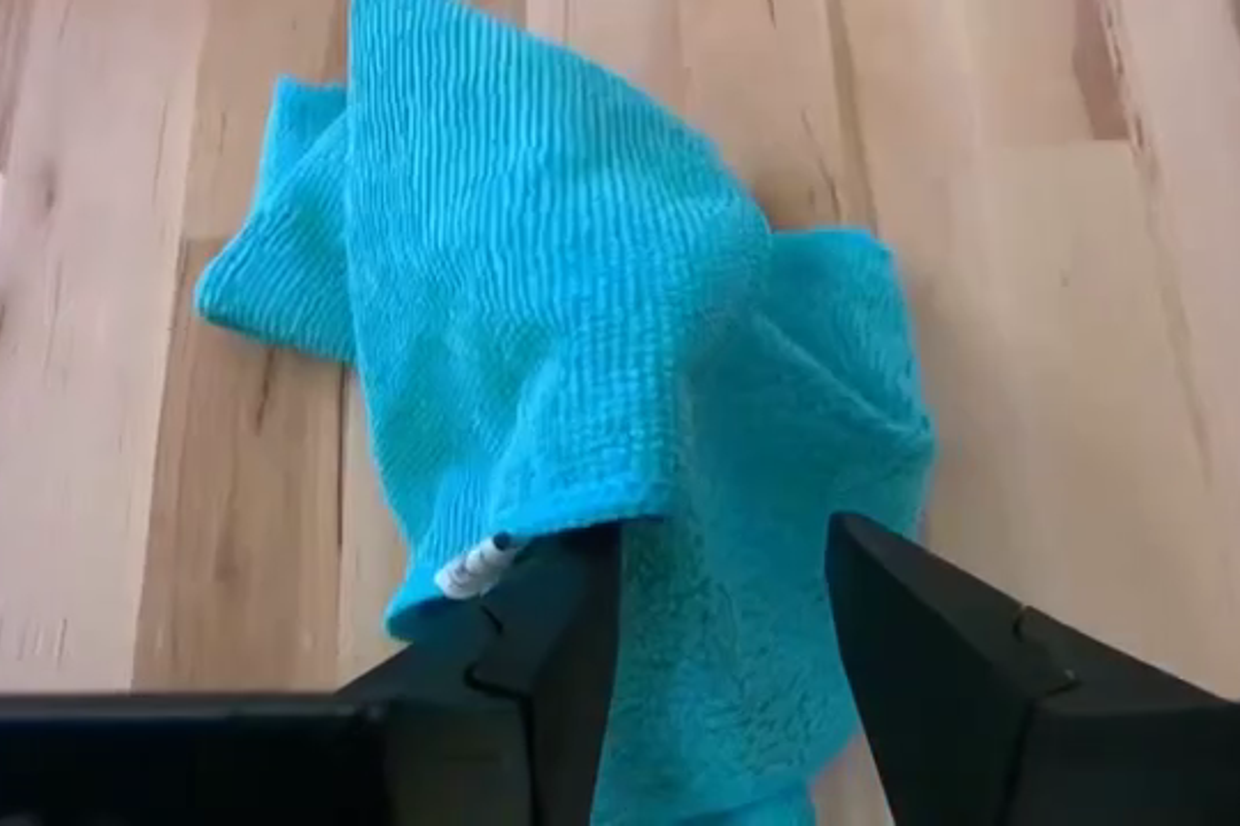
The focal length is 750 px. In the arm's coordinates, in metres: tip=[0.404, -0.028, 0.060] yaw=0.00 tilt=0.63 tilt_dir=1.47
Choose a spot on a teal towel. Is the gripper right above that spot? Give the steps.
Teal towel: at (630, 356)
Going straight down, the gripper lands at: (692, 581)
Offset right in the image ≈ -0.016 m
Offset up in the image ≈ 0.028 m
Image right, in the arm's axes = (cos(yaw), sin(yaw)) = (cos(0.00), sin(0.00)) = (1.000, 0.000)
Image up, in the arm's axes = (-sin(yaw), cos(yaw)) = (0.000, 1.000)
Move = offset right × image right + offset up × image up = -0.016 × (1.000, 0.000) + 0.028 × (0.000, 1.000) = (-0.016, 0.028) m
New position = tip + move = (0.404, -0.028) + (-0.016, 0.028) = (0.388, 0.000) m
Distance to move = √((-0.016)² + 0.028²) = 0.032 m
Lined up (within 0.02 m)? 0.032 ≥ 0.02, so no
